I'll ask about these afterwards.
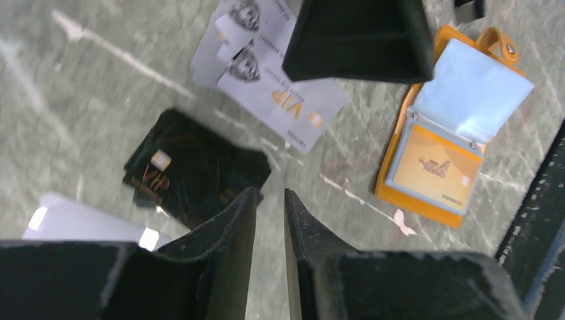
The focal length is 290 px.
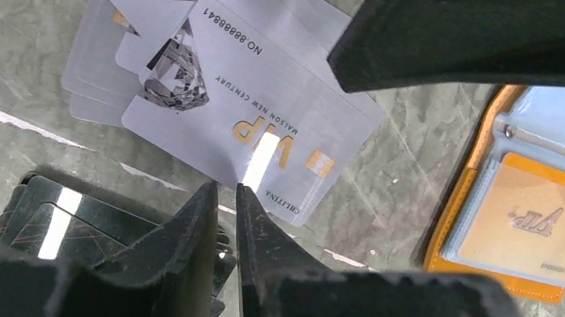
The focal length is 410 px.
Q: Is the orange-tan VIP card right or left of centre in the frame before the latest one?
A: Right.
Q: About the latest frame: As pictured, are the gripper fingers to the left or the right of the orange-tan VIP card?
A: Left.
